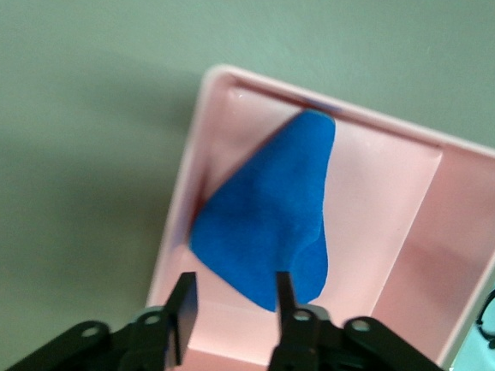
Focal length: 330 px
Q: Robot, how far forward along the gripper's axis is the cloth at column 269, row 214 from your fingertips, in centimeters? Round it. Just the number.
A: 12
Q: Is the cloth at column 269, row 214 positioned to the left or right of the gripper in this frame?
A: right
